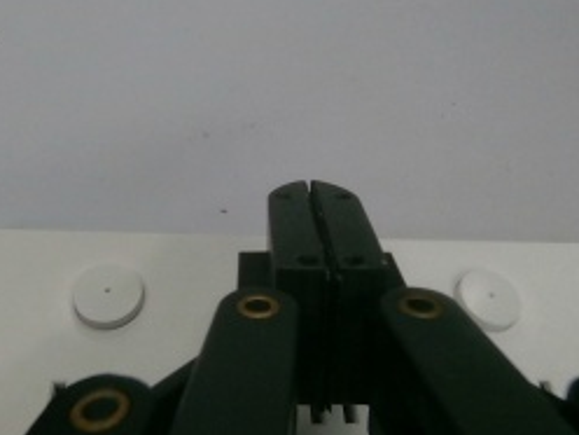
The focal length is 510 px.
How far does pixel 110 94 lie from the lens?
0.19 meters

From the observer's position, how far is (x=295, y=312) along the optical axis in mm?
70

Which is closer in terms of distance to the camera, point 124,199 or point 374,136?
point 124,199

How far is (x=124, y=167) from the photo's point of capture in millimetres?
167

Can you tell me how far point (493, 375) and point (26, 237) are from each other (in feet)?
0.32

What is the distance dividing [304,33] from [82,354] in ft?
0.58

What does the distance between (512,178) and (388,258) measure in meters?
0.12

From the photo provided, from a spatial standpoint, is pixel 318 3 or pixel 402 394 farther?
pixel 318 3

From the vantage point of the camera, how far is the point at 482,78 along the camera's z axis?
226mm

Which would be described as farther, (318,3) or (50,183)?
(318,3)

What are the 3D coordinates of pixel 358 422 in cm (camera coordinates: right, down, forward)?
(1.1, 3.3, 8.3)

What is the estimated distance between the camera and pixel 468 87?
0.22 meters

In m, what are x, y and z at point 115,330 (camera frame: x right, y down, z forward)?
(-0.035, 0.023, 0.101)

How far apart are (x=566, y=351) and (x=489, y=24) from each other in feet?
0.63

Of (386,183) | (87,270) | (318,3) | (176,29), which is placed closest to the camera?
(87,270)

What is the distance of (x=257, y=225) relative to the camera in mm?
160

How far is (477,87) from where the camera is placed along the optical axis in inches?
8.71

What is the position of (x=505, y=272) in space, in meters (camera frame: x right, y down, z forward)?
(0.051, 0.013, 0.125)

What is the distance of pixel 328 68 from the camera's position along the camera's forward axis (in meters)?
0.21

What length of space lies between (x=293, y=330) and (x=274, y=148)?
0.12 metres

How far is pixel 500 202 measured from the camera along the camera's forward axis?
181mm

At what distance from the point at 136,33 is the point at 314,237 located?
168 millimetres

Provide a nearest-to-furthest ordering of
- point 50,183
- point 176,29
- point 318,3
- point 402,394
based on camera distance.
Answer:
point 402,394 → point 50,183 → point 176,29 → point 318,3
